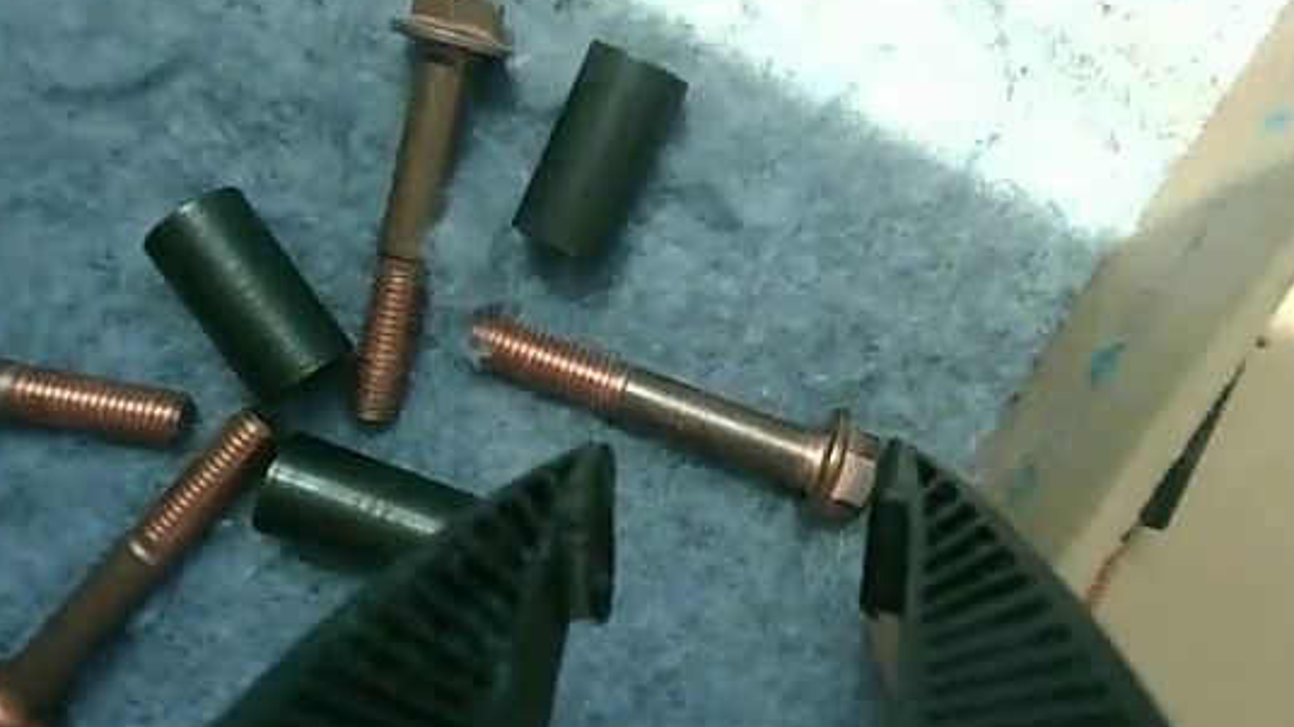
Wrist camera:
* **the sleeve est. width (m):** 0.017
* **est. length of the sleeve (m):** 0.034
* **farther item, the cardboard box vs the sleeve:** sleeve
